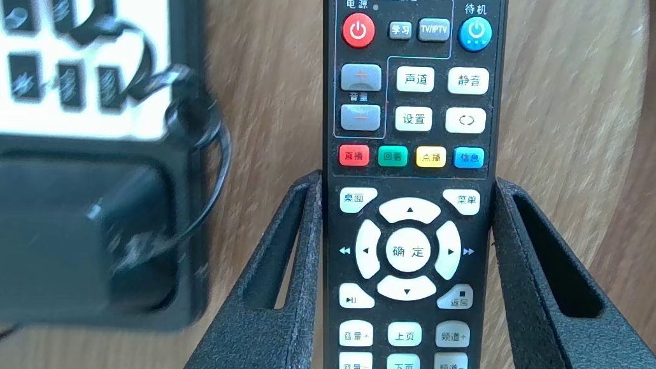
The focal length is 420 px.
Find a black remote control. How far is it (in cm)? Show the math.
Location: (414, 34)
Edges: (324, 199), (491, 205)
Apparent size = √((491 − 324)² + (205 − 199)²) = 167 px
Actual size ≈ 4.7 cm
Distance from the camera = focal length × actual size ÷ apparent size = 420 × 4.7 ÷ 167 = 11.8 cm
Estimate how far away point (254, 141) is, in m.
0.169
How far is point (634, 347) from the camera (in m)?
0.071
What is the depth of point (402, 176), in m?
0.115
